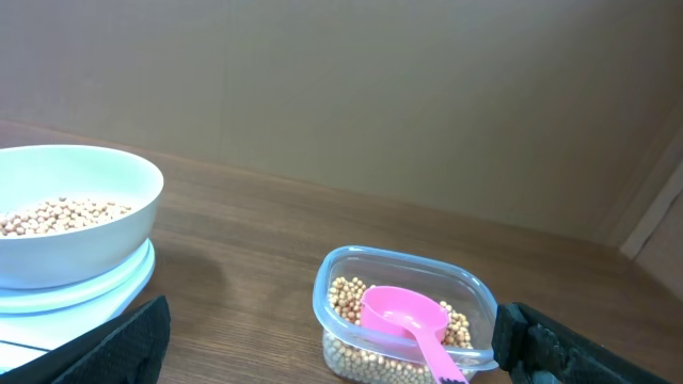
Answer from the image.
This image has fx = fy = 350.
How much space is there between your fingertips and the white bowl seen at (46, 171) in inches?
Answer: 15.2
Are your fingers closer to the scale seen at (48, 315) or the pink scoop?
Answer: pink scoop
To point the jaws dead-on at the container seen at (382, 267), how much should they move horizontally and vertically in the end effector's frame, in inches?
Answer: right 1.7 and down 5.5
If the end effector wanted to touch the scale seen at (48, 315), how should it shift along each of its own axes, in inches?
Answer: left 8.7, down 4.9 and forward 4.9
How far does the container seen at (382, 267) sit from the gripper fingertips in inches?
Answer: 10.1
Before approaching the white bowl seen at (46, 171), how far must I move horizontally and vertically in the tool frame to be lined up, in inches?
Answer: left 11.5 and down 2.1
